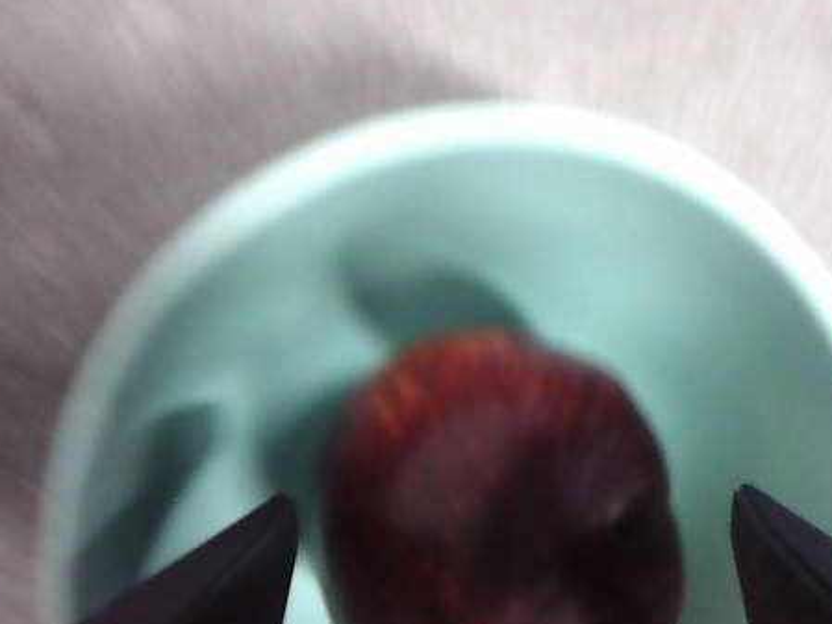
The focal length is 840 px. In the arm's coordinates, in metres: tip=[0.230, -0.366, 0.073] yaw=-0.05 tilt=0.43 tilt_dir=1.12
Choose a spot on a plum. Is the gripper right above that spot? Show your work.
Plum: pixel (503, 554)
Where the gripper would land: (524, 514)
Offset right in the image ≈ -0.006 m
Offset up in the image ≈ -0.001 m
Image right, in the arm's axes = (cos(yaw), sin(yaw)) = (cos(-0.05), sin(-0.05)) = (0.999, -0.050)
Image up, in the arm's axes = (-sin(yaw), cos(yaw)) = (0.050, 0.999)
Move = offset right × image right + offset up × image up = -0.006 × (0.999, -0.050) + (-0.001) × (0.050, 0.999) = (-0.006, -0.001) m
Target = tip + move = (0.230, -0.366) + (-0.006, -0.001) = (0.224, -0.367) m
Distance to move = √((-0.006)² + (-0.001)²) = 0.006 m
Lined up (within 0.02 m)? 0.006 < 0.02, so yes
